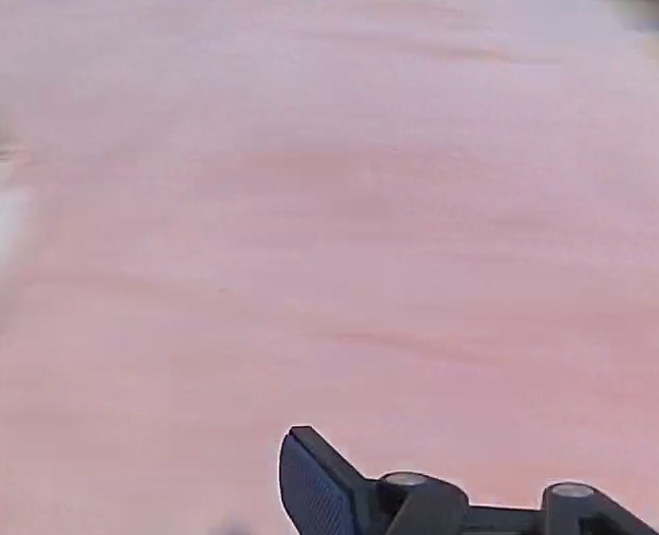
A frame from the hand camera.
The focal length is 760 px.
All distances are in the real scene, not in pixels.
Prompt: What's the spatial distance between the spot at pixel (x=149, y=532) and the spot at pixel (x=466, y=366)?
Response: Looks like 11.9 centimeters.

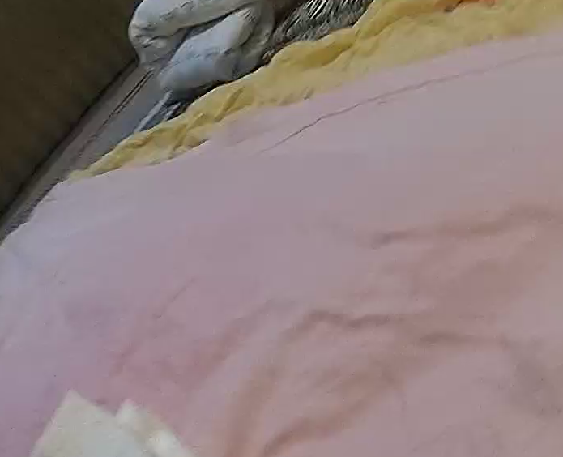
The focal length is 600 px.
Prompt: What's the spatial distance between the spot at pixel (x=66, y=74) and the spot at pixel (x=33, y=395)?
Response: Looks like 143.6 centimeters.

